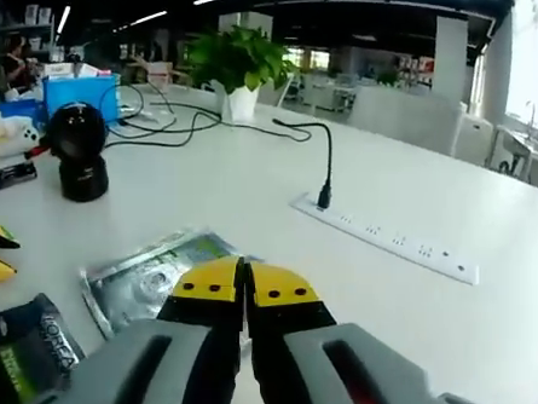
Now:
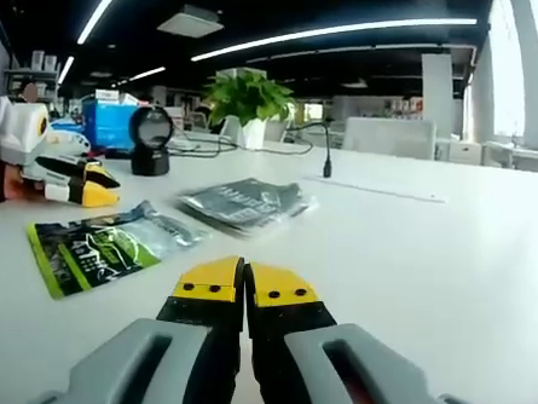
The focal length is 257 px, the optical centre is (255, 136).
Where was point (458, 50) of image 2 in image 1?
[476, 18]
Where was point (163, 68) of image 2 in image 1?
[165, 12]
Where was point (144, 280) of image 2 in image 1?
out of view
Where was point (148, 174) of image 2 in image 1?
[79, 200]
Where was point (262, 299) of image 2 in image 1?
on the gripper
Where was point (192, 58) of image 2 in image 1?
[195, 2]
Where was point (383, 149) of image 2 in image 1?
[396, 132]
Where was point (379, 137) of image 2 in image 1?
[392, 116]
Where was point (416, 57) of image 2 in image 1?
[431, 17]
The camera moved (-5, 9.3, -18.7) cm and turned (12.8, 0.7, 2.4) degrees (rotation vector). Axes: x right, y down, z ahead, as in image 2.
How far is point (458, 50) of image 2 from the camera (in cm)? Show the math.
Same point in image 1: (476, 18)
Lens distortion: too large to triangulate
Depth ~ 354.7 cm
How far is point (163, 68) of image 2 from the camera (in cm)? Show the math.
Same point in image 1: (165, 12)
Lens distortion: too large to triangulate
Depth ~ 524.1 cm
